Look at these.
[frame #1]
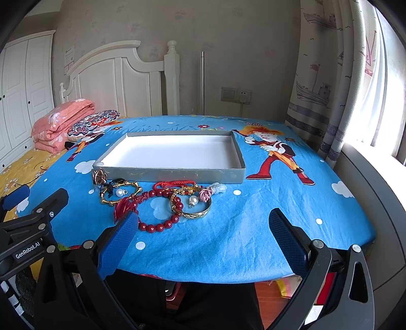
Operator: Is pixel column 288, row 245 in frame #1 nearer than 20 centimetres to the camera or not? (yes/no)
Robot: yes
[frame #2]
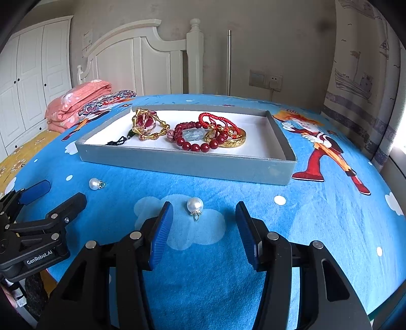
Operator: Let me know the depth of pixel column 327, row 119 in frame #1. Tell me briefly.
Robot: I'd estimate 45.9 centimetres.
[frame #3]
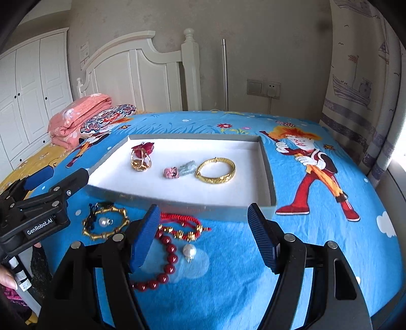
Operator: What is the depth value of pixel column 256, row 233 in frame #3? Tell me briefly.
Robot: Estimated at 9.0 centimetres.
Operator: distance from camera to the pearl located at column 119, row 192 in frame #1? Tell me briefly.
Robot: 23.5 centimetres, roughly.
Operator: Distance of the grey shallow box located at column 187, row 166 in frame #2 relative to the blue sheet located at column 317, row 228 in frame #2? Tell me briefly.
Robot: Around 14.4 centimetres.
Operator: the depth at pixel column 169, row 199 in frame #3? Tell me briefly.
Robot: 21.1 centimetres or so.
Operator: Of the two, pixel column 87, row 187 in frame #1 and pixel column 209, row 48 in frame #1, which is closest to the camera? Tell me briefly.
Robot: The closer one is pixel column 87, row 187 in frame #1.
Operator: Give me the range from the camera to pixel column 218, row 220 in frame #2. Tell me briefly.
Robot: Looks like 12.5 centimetres.
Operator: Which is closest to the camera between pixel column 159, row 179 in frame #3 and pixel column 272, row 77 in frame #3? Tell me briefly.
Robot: That's pixel column 159, row 179 in frame #3.
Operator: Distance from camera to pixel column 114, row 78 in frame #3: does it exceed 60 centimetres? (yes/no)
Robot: yes
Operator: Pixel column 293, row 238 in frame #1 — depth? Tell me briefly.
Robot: 7.0 centimetres.
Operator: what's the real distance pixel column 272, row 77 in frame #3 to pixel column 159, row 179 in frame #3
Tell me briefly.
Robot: My estimate is 75.0 centimetres.
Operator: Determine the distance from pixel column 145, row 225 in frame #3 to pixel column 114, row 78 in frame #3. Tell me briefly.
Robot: My estimate is 136.0 centimetres.
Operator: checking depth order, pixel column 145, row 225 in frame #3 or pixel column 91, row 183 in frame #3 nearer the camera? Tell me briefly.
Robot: Closer: pixel column 145, row 225 in frame #3
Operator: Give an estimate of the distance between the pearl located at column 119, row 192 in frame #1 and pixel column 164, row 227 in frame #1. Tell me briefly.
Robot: Around 10.7 centimetres, point to point.
